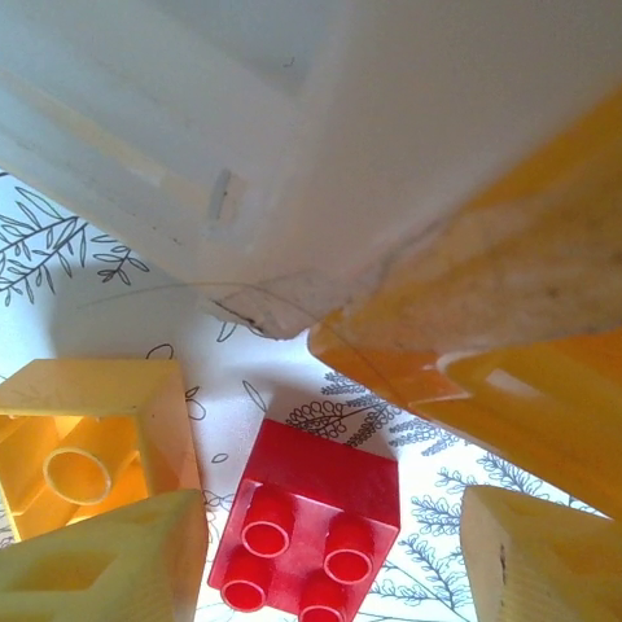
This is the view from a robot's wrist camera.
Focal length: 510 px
Looking through the camera, which side of the four-stud red lego located at (306, 525) does the upturned orange lego located at (86, 447) not sit on, right or left?
(A) right (B) left
-> (A) right
If air were blown at the upturned orange lego located at (86, 447) from the photo's middle outward, which way would the upturned orange lego located at (86, 447) be pushed, right or left?
(A) right (B) left
-> (B) left
